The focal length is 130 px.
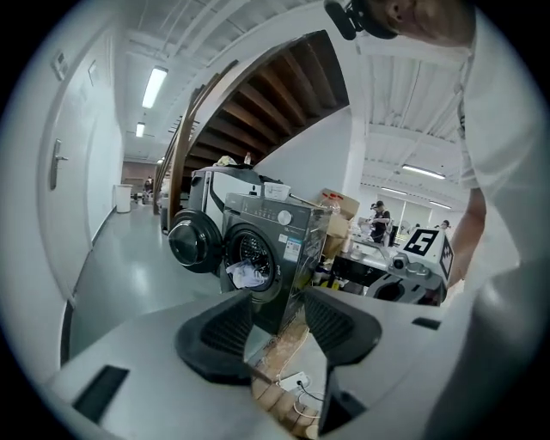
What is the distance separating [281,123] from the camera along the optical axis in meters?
1.67

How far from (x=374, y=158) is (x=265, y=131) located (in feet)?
11.16

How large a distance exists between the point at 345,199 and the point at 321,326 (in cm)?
186.1

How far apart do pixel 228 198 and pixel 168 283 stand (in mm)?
997

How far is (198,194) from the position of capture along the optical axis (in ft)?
3.83

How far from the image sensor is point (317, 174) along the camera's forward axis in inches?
75.14

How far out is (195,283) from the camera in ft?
3.39

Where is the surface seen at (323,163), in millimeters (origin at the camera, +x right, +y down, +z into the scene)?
(733, -877, 1840)

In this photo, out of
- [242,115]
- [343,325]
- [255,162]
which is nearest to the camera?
[343,325]

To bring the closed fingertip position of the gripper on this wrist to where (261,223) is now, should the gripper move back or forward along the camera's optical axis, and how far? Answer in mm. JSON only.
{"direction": "forward", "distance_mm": 542}

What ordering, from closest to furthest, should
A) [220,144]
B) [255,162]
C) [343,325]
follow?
1. [343,325]
2. [220,144]
3. [255,162]

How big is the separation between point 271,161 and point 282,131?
22.41 inches

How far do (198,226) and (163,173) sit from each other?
8.414 feet

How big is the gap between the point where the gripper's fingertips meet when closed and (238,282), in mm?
792

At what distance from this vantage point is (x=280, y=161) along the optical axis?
2186 millimetres

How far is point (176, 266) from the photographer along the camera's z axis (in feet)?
3.86

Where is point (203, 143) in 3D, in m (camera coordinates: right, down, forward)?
(-1.011, -1.079, 1.507)

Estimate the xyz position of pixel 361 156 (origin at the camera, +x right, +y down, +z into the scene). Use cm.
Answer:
(169.0, -126.4, 214.5)

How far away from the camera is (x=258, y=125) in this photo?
5.284 feet

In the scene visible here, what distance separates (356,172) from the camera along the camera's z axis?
6.832 ft

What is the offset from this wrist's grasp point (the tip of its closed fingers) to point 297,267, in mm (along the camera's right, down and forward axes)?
(92, 164, 460)

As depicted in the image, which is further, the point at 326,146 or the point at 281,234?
the point at 326,146

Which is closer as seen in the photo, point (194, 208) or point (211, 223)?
point (211, 223)

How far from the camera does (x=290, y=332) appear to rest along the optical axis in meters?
0.74

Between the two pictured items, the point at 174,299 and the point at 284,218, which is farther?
the point at 174,299

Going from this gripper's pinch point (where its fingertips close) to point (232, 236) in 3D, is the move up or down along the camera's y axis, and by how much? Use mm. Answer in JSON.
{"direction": "down", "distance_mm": 52}

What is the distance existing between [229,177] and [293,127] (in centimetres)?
163.8
